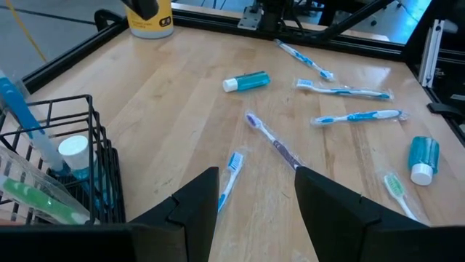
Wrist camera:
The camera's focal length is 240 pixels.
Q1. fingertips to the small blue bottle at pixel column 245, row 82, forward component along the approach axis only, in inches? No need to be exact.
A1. Depth-wise, along the approach, the small blue bottle at pixel column 245, row 82 lies in front of the fingers by 14in.

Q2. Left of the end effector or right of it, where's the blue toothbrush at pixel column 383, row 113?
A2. The side of the gripper that the blue toothbrush at pixel column 383, row 113 is on is the right.

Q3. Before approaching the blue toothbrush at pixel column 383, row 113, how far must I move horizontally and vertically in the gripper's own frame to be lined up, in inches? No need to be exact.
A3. Aligning the claw with the blue toothbrush at pixel column 383, row 113 in the end effector's frame takes 10in to the right and 2in down.

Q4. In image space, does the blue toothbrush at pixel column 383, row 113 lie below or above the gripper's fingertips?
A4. In the frame, the blue toothbrush at pixel column 383, row 113 is above the gripper's fingertips.

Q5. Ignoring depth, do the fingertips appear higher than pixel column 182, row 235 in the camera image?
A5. Yes.

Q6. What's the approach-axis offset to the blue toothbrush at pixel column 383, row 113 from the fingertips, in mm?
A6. The approach depth from the fingertips to the blue toothbrush at pixel column 383, row 113 is about 306mm.

